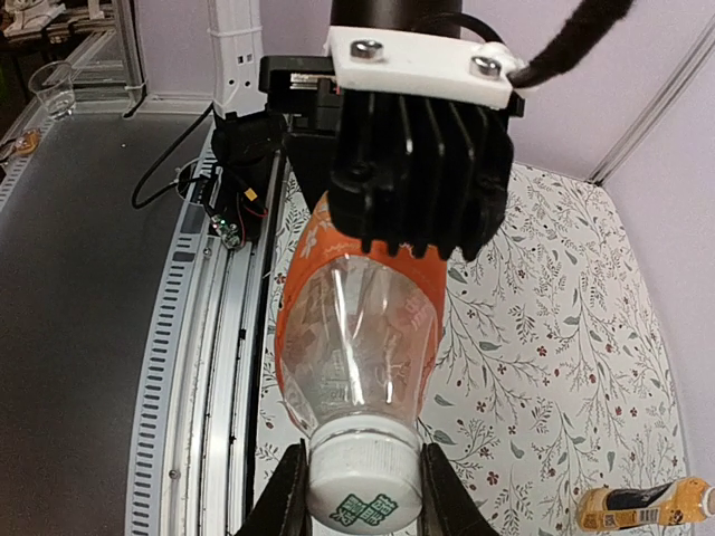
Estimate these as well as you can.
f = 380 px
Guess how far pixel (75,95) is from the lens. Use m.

0.574

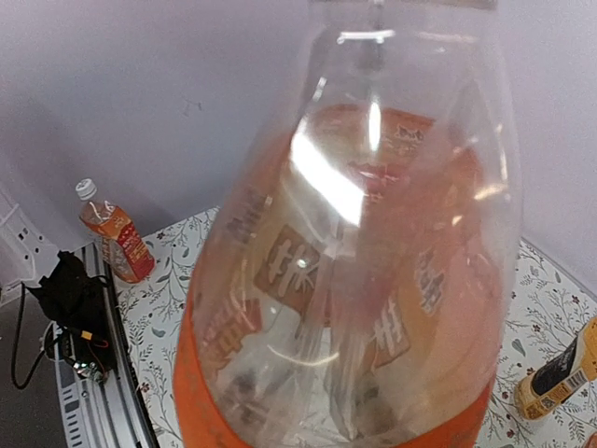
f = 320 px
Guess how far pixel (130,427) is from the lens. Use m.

0.317

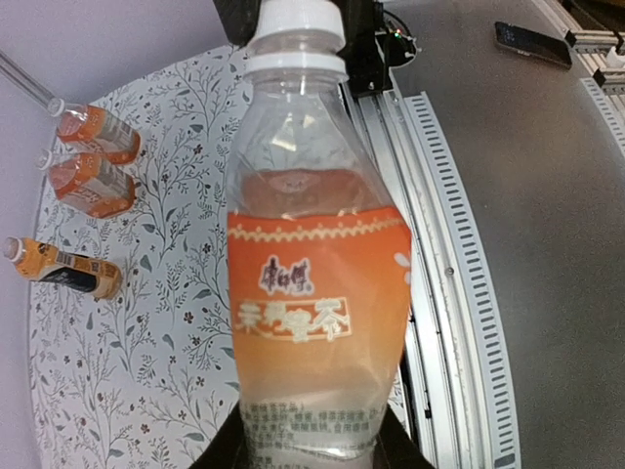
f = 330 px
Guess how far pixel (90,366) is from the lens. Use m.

0.453

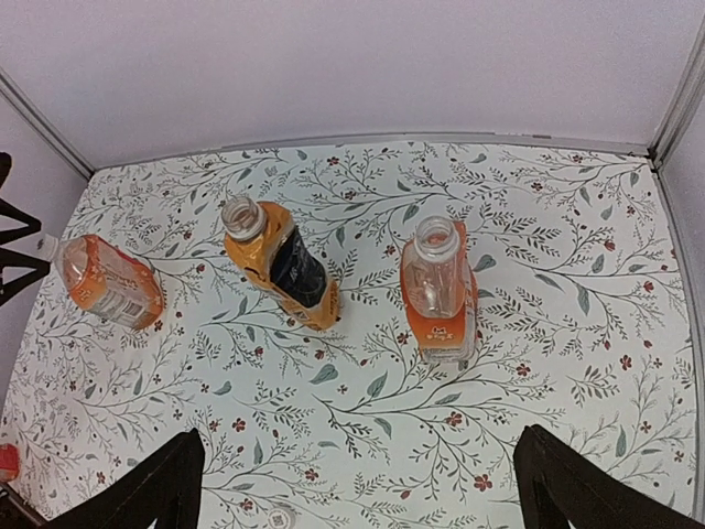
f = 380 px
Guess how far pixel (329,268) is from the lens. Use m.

0.471

